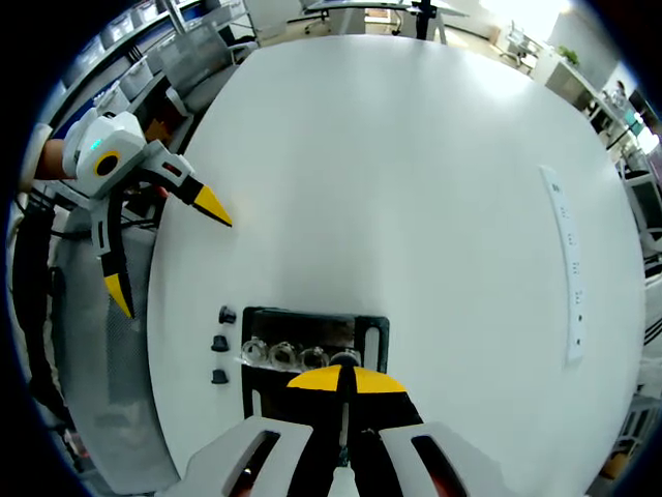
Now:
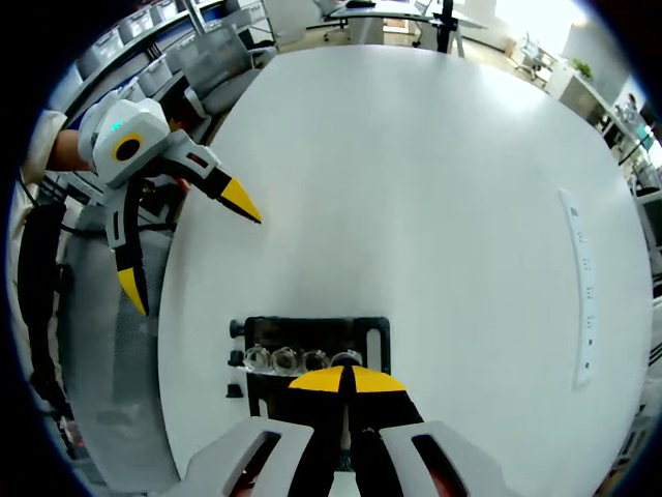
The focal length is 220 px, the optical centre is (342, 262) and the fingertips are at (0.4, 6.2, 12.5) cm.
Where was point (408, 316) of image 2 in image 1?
[401, 312]
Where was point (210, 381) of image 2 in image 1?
[201, 375]
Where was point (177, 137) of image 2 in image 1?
[153, 147]
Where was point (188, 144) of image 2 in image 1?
[163, 153]
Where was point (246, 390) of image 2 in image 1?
[238, 379]
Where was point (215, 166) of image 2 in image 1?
[188, 174]
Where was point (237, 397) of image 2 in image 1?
[224, 383]
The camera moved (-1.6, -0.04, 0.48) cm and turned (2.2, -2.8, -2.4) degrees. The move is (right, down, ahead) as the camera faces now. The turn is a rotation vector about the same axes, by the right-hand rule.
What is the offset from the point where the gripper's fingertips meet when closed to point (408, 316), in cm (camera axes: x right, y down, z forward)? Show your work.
Same point in image 1: (401, 312)
Lens distortion: too large to triangulate
Depth by eye: about 18.9 cm
Right of the camera: about 6.0 cm
Down from the camera: about 4.9 cm
Offset = (right, down, depth) - fingertips = (6.0, 4.9, 18.9) - (0.4, 6.2, 12.5) = (5.6, -1.3, 6.4) cm
If I closed now, would that point be between the fingertips? no
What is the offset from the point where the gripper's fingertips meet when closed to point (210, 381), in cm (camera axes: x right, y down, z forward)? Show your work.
Same point in image 1: (201, 375)
Lens distortion: too large to triangulate
Depth by eye: about 18.8 cm
Right of the camera: about -14.8 cm
Down from the camera: about 13.4 cm
Offset = (right, down, depth) - fingertips = (-14.8, 13.4, 18.8) - (0.4, 6.2, 12.5) = (-15.2, 7.2, 6.3) cm
If I closed now, would that point be between the fingertips? no
